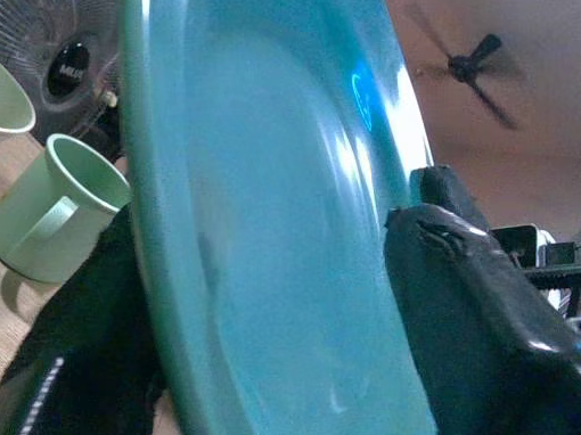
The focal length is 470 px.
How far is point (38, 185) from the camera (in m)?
0.312
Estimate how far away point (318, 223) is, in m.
0.147
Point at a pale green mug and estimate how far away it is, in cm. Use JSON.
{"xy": [42, 229], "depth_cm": 29.0}
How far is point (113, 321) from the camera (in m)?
0.061
